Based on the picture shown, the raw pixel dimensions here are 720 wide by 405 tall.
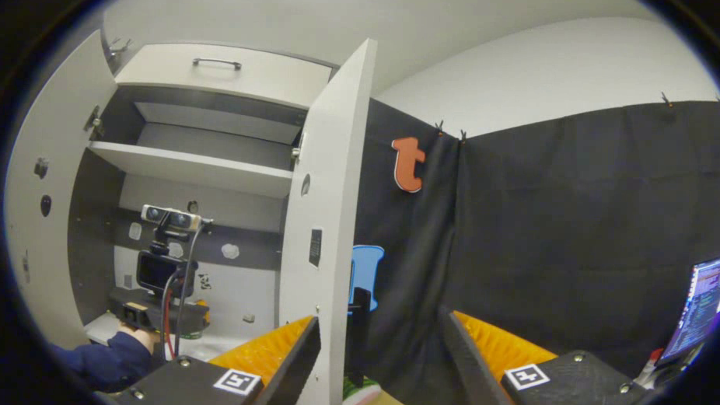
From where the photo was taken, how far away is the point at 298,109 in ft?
1.503

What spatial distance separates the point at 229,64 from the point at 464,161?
1046 mm

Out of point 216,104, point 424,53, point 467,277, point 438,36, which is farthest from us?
point 424,53

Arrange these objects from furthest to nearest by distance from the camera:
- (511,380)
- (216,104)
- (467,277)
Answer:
1. (467,277)
2. (216,104)
3. (511,380)

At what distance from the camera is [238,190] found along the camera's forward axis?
0.561 meters

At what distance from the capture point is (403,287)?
0.893 metres

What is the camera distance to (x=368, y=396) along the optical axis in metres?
0.542

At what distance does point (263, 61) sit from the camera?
16.83 inches

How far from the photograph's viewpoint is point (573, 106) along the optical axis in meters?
0.744

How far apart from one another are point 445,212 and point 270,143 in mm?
756

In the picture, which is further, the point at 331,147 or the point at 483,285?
the point at 483,285

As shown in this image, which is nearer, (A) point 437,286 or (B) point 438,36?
(A) point 437,286

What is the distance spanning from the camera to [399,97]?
180.7 cm

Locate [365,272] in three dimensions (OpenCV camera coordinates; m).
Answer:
(0.019, 0.278, 0.839)

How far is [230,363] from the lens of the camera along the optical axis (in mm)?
78

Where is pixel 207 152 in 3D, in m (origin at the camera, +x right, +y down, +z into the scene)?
(-0.413, -0.156, 0.573)

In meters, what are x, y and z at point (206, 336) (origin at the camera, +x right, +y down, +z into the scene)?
(-0.398, 0.374, 0.453)

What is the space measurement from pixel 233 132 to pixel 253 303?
51.2cm

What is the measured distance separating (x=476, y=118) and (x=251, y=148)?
1.143m

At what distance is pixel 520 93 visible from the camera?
99.1 cm

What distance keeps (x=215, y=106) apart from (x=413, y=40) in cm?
164.1

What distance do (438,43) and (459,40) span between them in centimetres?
15.6

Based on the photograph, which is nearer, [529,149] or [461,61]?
[529,149]
